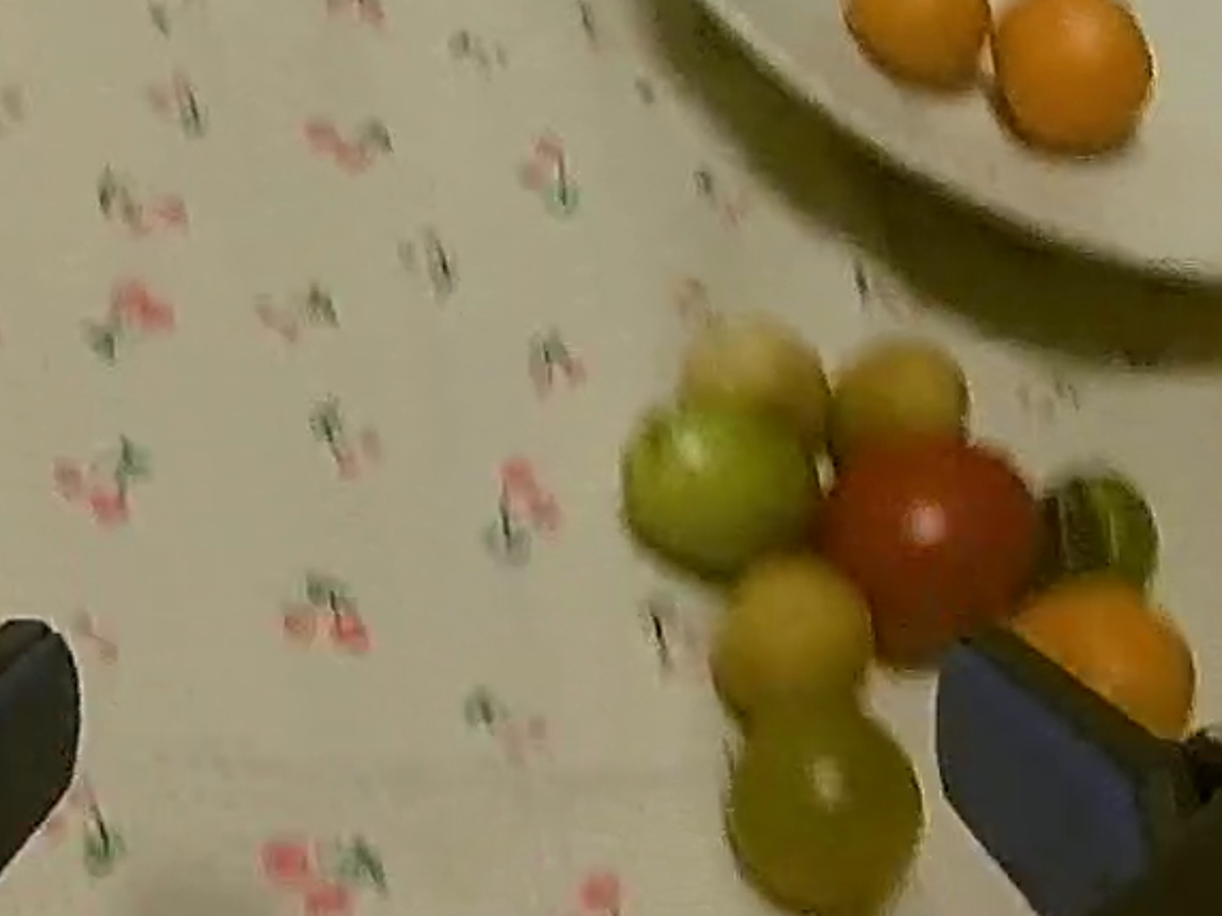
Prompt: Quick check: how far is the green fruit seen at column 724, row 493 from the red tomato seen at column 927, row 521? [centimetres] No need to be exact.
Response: 3 cm

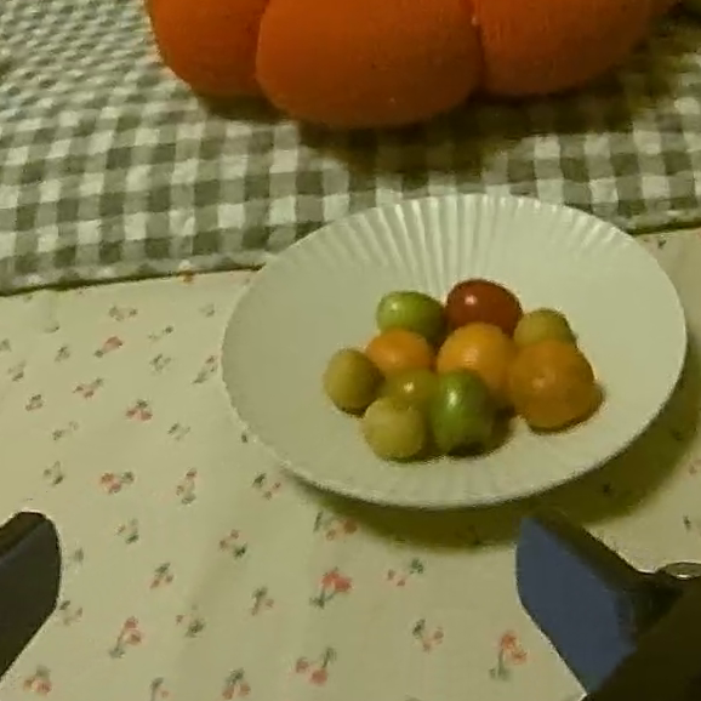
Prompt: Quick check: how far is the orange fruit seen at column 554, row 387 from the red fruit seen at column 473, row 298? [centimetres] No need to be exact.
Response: 8 cm

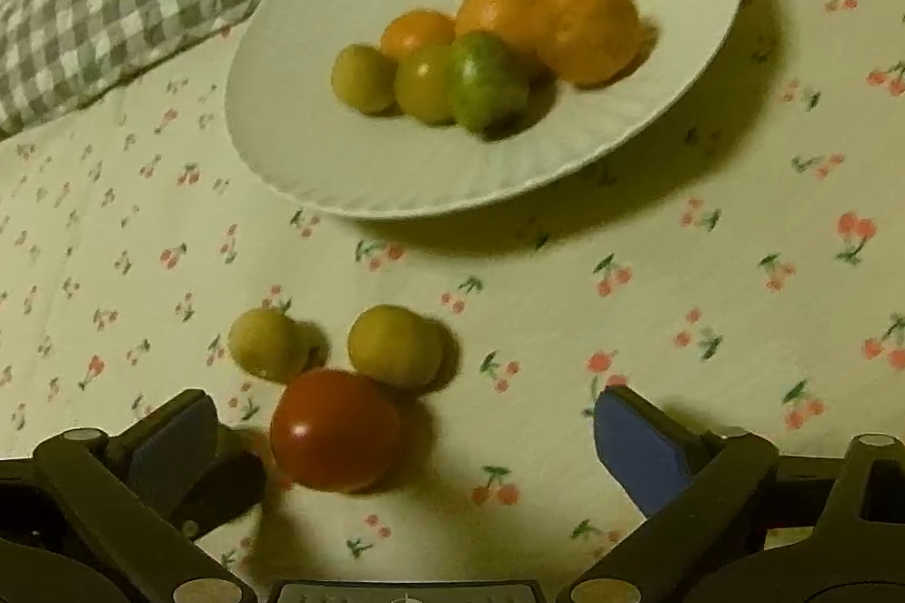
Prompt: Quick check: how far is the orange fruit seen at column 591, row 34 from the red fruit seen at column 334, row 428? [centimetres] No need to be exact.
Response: 14 cm

